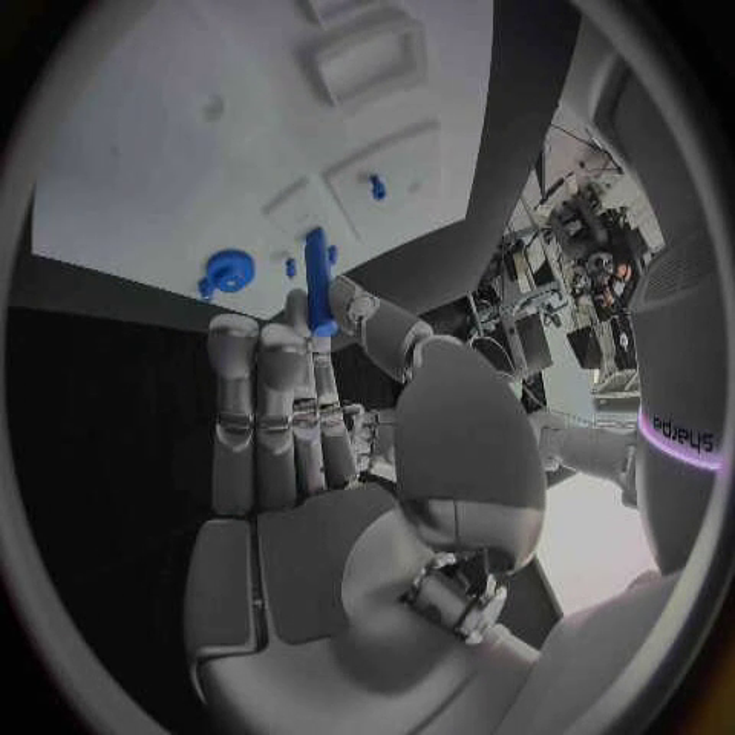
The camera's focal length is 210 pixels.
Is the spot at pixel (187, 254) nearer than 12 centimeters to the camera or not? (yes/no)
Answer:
No.
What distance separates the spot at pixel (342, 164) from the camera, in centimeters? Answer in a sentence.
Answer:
Looking through the camera, the spot at pixel (342, 164) is about 15.2 centimeters away.
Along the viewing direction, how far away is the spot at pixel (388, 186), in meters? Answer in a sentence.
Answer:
Along the camera's viewing axis, the spot at pixel (388, 186) is 0.184 meters out.
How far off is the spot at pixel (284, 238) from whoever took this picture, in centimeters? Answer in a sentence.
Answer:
Relative to the camera, the spot at pixel (284, 238) sits at a depth of 21.3 centimeters.
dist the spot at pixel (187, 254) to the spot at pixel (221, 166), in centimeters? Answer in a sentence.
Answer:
The distance from the spot at pixel (187, 254) to the spot at pixel (221, 166) is 10.3 centimeters.
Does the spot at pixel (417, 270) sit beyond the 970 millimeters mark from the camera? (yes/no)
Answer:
No.
